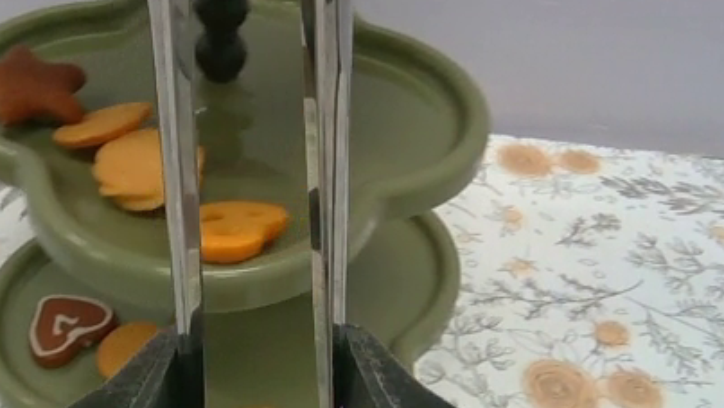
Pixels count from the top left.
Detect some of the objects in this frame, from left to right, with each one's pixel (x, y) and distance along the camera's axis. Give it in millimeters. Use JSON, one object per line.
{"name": "brown heart cookie", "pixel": [63, 326], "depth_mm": 393}
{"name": "orange round cookie", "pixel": [105, 124], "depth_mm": 287}
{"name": "orange round cookie", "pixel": [128, 169], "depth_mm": 269}
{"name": "orange round cookie", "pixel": [232, 232], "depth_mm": 245}

